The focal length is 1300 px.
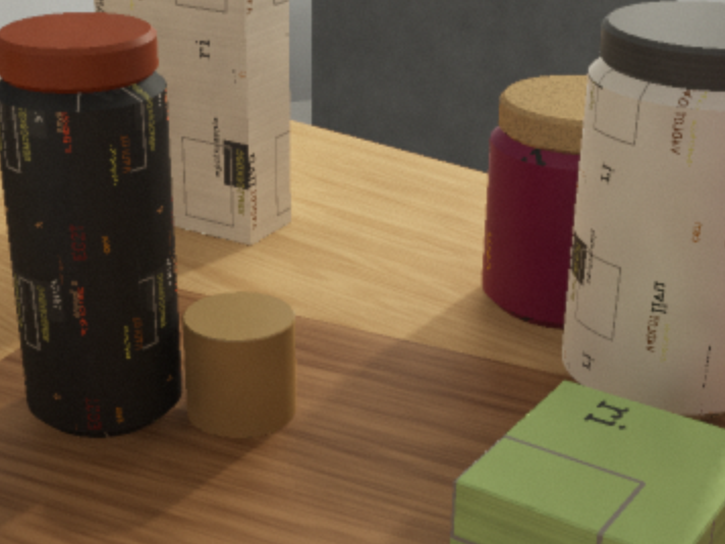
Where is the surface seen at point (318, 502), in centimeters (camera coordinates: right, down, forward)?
(-1.5, 8.0, 44.9)

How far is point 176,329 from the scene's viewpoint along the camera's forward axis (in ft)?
1.602

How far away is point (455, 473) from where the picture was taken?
0.467 m

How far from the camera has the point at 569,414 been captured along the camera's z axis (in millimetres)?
449

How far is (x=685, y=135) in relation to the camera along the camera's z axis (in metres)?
0.453

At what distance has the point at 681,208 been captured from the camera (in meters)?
0.464

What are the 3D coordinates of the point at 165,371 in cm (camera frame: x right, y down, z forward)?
(-7.4, 3.7, 48.5)

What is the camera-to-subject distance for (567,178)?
1.779 feet

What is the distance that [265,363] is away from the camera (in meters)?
0.476

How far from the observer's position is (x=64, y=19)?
459mm

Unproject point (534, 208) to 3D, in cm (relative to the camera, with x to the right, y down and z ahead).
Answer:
(7.3, -2.7, 55.4)

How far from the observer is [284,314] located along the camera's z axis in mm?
489
